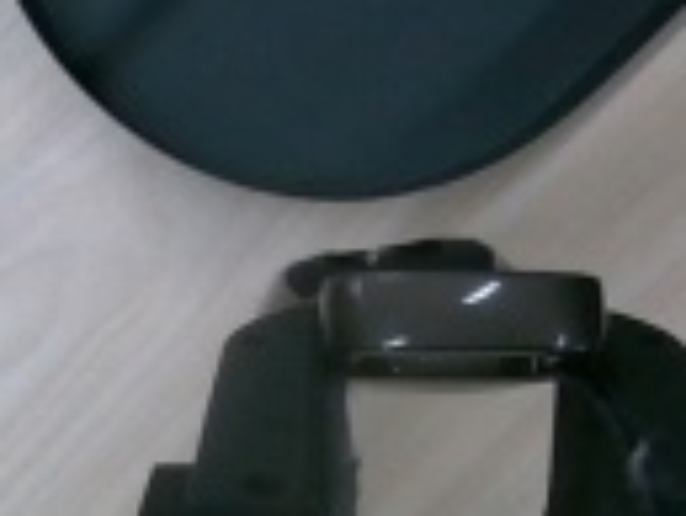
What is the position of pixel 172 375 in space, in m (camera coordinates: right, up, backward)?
(-0.041, -0.028, -0.276)

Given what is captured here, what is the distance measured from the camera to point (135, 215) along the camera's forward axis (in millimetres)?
273

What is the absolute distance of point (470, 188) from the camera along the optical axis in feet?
0.914

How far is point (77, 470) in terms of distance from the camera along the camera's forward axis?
0.903ft

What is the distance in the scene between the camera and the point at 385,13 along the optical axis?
275 mm

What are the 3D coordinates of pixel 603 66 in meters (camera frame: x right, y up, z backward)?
(0.060, 0.044, -0.269)

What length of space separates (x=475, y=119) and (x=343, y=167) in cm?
3.4

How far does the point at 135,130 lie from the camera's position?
26.7cm

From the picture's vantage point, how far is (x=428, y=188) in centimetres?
27.1

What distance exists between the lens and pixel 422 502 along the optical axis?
0.922 feet

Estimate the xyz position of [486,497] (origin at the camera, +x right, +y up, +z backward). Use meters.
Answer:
(0.035, -0.059, -0.282)

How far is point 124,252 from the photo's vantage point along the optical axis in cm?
27.3

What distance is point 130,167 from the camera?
273 millimetres
